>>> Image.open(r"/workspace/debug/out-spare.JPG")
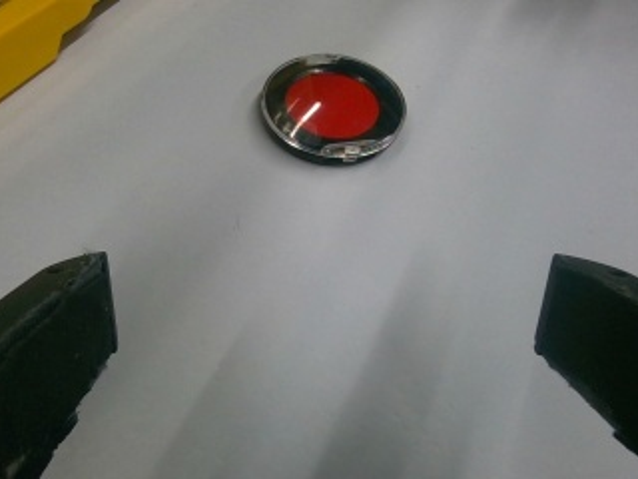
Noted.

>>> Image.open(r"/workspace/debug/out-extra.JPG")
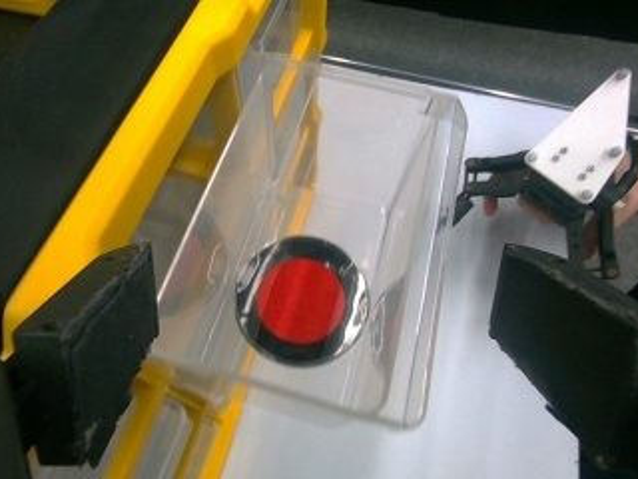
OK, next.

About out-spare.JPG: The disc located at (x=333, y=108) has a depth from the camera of 190 mm.
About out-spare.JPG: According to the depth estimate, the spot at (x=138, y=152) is 176 mm from the camera.
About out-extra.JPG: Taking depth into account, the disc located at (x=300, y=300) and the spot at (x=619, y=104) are 262 mm apart.
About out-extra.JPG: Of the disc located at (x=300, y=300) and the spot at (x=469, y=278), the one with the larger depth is the spot at (x=469, y=278).
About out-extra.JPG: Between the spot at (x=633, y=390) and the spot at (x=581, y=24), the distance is 1602 mm.
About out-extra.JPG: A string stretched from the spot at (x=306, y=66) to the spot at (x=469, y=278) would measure 338 mm.
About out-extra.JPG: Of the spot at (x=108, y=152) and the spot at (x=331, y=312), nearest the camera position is the spot at (x=108, y=152).
